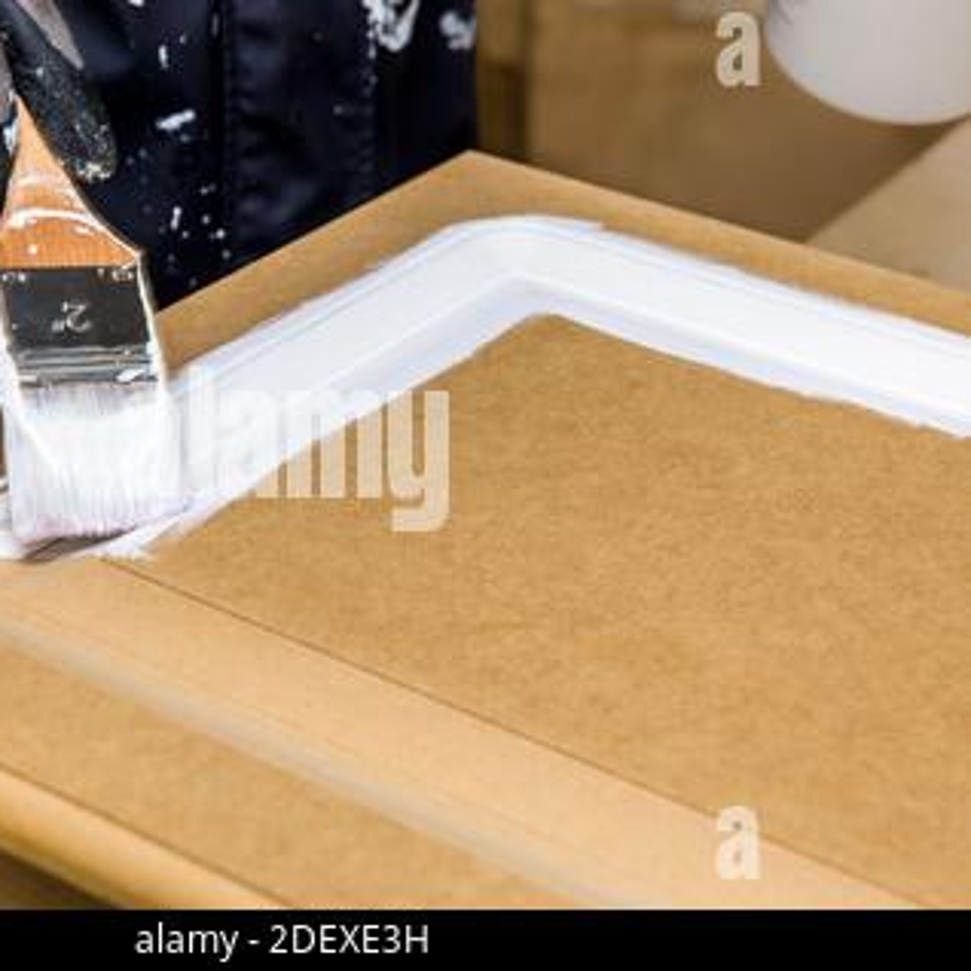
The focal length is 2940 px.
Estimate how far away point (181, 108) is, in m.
1.143
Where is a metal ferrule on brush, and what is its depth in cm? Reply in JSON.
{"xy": [77, 325], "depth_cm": 89.3}
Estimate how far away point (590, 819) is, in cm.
77.7
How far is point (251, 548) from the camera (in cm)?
88.3
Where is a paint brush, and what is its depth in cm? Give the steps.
Pixel: (74, 361)
Edges: (22, 108), (108, 535)
Span in the image = √((108 − 22)² + (535 − 108)²) = 436 px
Actual span ≈ 13.1 cm
Depth = focal length × actual span ÷ span in the image = 2940 × 13.1 ÷ 436 = 88.3 cm
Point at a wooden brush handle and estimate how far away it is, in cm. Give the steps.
Pixel: (50, 215)
Edges: (19, 105), (80, 264)
Span in the image = √((80 − 19)² + (264 − 105)²) = 170 px
Actual span ≈ 5.3 cm
Depth = focal length × actual span ÷ span in the image = 2940 × 5.3 ÷ 170 = 91.7 cm
